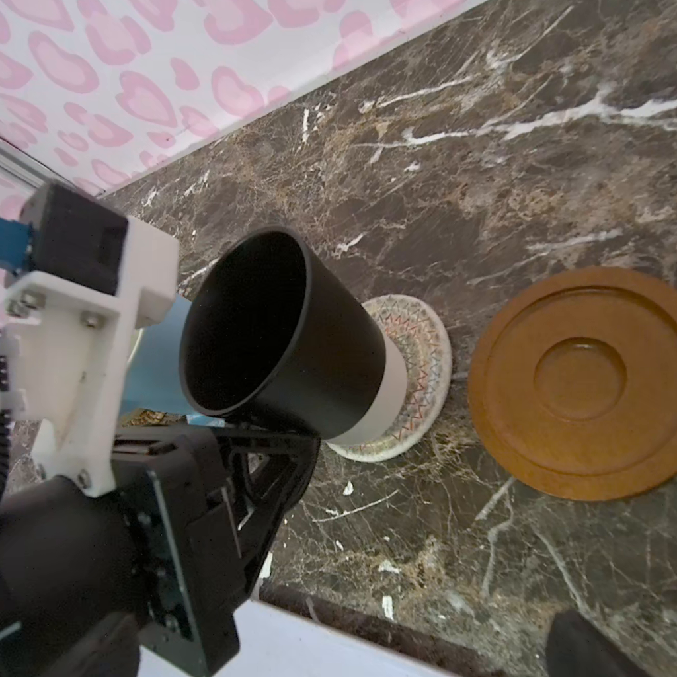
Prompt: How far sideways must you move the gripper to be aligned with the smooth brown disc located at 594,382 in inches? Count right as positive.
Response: 4.9

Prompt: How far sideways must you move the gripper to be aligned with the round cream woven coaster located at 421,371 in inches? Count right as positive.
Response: 2.1

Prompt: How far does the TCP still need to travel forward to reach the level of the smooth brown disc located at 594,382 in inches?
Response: 5.1

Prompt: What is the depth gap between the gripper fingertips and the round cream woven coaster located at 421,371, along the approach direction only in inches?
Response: 7.2

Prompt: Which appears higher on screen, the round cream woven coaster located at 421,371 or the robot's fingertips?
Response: the round cream woven coaster located at 421,371

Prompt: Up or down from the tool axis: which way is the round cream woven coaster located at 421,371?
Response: down

